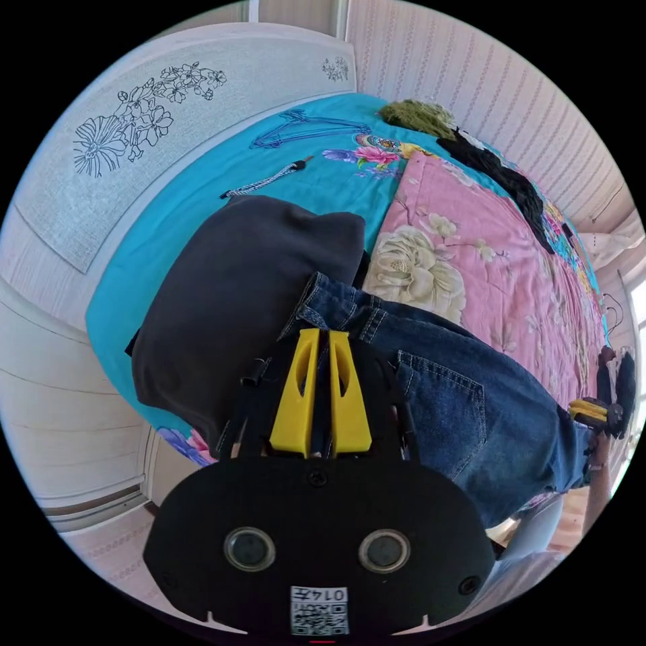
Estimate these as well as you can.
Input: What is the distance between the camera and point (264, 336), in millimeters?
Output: 183mm
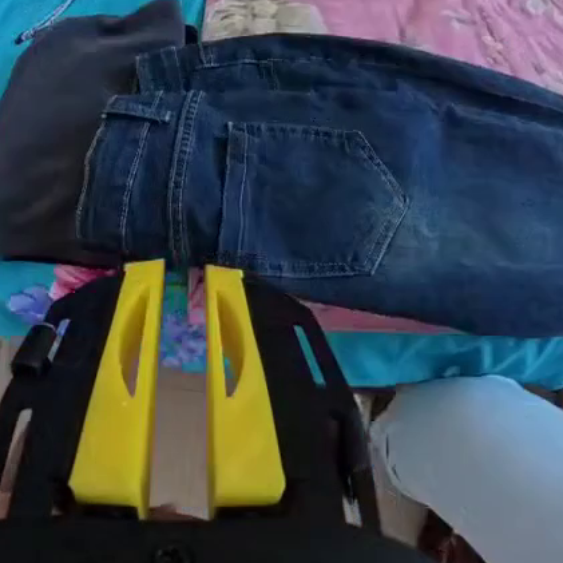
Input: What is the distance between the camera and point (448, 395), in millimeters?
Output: 375mm
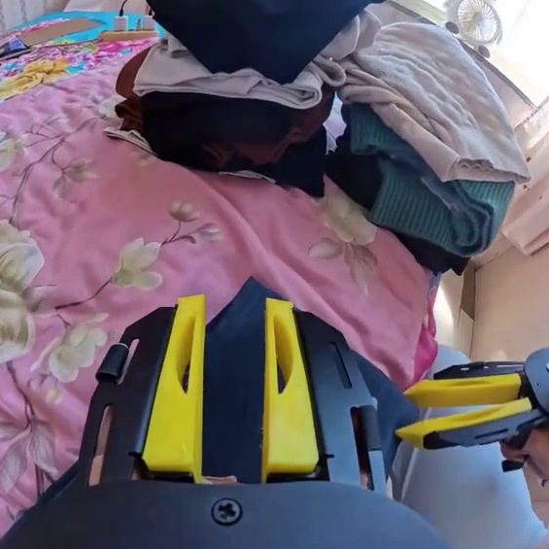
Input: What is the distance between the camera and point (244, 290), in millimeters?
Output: 253mm
